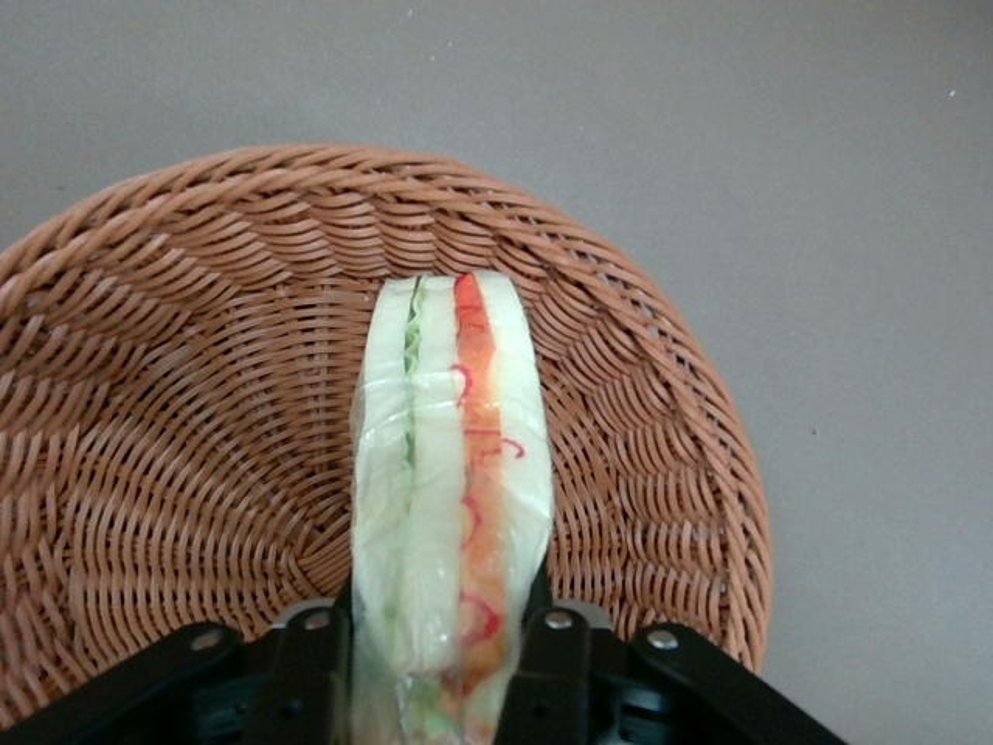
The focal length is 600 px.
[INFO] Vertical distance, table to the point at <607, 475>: 1.5 cm
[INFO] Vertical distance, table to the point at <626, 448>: 2.3 cm
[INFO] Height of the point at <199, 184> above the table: 5.6 cm
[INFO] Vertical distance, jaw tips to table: 8.9 cm
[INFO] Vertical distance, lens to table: 24.9 cm
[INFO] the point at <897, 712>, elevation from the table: 0.0 cm
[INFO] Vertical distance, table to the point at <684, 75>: 0.0 cm
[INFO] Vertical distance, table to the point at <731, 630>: 5.9 cm
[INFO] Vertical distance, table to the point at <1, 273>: 5.7 cm
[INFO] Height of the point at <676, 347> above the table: 5.6 cm
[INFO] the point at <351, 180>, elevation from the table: 5.8 cm
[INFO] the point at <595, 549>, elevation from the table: 1.8 cm
